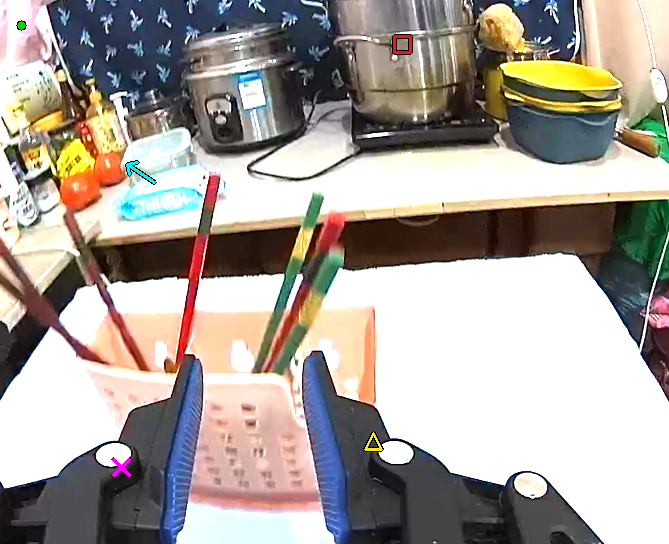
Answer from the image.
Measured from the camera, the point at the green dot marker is 86.4 cm away.
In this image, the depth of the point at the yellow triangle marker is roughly 8.8 cm.
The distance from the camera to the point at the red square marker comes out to 71.0 cm.
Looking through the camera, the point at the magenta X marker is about 6.8 cm away.
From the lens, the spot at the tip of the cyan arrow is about 81.0 cm away.
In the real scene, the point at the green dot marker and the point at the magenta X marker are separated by 131.9 cm, point to point.
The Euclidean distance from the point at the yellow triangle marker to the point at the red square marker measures 76.1 cm.
